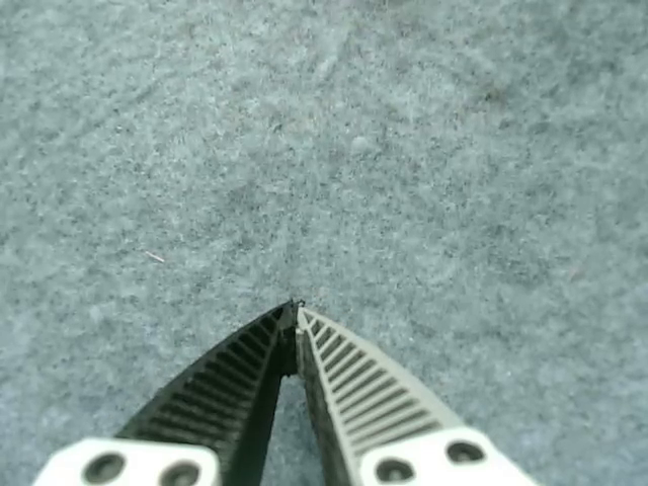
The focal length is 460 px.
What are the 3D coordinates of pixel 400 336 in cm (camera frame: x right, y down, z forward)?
(2.2, 2.7, 13.2)

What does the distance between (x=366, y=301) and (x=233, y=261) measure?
0.041m

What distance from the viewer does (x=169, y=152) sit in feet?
0.465

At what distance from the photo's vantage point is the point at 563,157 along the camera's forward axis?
5.27 inches

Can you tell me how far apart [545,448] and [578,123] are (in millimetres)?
93

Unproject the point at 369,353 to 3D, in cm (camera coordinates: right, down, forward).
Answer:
(1.0, 2.5, 10.4)

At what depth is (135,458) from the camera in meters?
0.071

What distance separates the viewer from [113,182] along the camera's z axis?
142 mm

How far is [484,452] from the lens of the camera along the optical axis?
74 mm

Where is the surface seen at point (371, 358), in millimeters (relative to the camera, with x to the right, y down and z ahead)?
(10, 26, 102)

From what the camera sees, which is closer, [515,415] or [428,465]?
[428,465]

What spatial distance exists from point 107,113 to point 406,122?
9.3cm

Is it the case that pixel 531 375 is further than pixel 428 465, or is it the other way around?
pixel 531 375

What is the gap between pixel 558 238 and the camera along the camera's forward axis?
0.433 ft

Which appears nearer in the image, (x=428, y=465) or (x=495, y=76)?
(x=428, y=465)

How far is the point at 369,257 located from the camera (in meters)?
0.135

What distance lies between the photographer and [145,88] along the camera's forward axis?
144mm

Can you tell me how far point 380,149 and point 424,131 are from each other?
0.014 m

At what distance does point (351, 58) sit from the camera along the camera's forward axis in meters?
0.140

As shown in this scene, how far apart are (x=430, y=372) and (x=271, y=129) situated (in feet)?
0.281

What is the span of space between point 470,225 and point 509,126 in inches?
1.25
